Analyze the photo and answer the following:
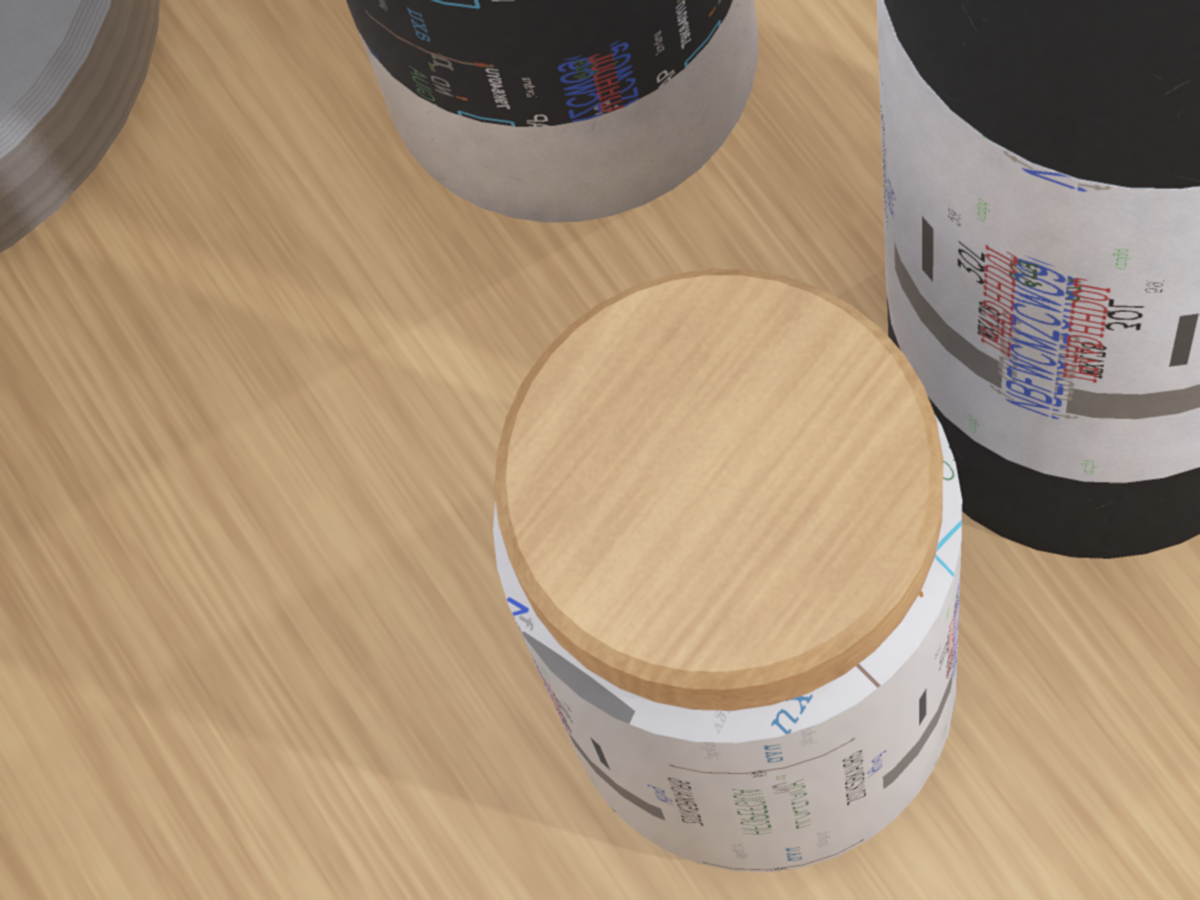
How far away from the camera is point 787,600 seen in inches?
15.09

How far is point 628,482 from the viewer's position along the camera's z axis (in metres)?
0.39

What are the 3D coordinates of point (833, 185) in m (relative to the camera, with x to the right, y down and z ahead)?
(0.045, -0.051, 0.531)

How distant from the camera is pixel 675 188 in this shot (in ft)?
1.75

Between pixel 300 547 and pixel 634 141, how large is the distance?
0.10 meters

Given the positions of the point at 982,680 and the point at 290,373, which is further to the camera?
the point at 290,373

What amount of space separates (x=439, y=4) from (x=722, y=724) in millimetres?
139

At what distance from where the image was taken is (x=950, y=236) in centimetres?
40.2

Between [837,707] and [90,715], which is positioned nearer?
[837,707]

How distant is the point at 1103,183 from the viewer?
36.0cm

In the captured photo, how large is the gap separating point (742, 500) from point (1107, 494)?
10.2 centimetres

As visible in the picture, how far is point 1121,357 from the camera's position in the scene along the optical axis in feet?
1.35

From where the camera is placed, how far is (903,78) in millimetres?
378

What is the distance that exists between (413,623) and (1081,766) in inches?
4.90

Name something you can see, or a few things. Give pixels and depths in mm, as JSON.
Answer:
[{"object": "jar", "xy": [736, 564], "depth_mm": 386}]

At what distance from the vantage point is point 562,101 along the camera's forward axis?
0.49m

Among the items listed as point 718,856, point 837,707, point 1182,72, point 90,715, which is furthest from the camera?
point 90,715

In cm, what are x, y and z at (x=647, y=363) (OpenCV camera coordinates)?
(0.7, -1.3, 39.9)
